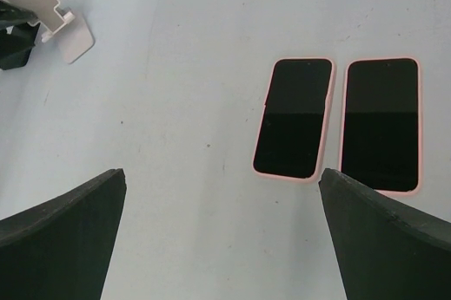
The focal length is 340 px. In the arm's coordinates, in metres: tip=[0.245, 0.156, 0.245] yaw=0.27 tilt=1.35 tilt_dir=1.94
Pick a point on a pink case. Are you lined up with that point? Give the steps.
Pink case: pixel (421, 140)
Going straight down, the gripper lands at: (316, 244)
Error right in the image ≈ 0.111 m
Error up in the image ≈ 0.089 m
Image right, in the arm's axes = (cos(yaw), sin(yaw)) = (cos(0.27), sin(0.27)) = (0.964, 0.267)
Image up, in the arm's axes = (-sin(yaw), cos(yaw)) = (-0.267, 0.964)
Move = error right * image right + error up * image up = 0.111 * (0.964, 0.267) + 0.089 * (-0.267, 0.964) = (0.083, 0.115) m
Goal = tip + move = (0.245, 0.156) + (0.083, 0.115) = (0.328, 0.271) m
Distance to move = sqrt(0.083^2 + 0.115^2) = 0.142 m
Lined up (within 0.02 m)? 0.142 >= 0.02, so no
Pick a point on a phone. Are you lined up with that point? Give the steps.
Phone: pixel (291, 138)
Going straight down, the gripper lands at: (316, 244)
Error right in the image ≈ -0.012 m
Error up in the image ≈ 0.112 m
Image right, in the arm's axes = (cos(yaw), sin(yaw)) = (cos(0.27), sin(0.27)) = (0.964, 0.267)
Image up, in the arm's axes = (-sin(yaw), cos(yaw)) = (-0.267, 0.964)
Move = error right * image right + error up * image up = -0.012 * (0.964, 0.267) + 0.112 * (-0.267, 0.964) = (-0.041, 0.105) m
Goal = tip + move = (0.245, 0.156) + (-0.041, 0.105) = (0.204, 0.261) m
Distance to move = sqrt((-0.041)^2 + 0.105^2) = 0.113 m
Lined up (within 0.02 m)? 0.113 >= 0.02, so no
